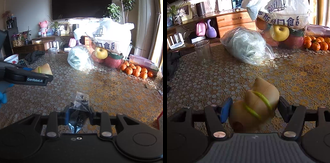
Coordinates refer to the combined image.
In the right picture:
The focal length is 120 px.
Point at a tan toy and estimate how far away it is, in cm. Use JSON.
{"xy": [259, 105], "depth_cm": 12.1}
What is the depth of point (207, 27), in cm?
142.4
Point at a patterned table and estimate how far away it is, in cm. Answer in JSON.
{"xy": [312, 76], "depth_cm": 30.6}
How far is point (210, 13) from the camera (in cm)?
150.6
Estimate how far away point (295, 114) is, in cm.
8.2
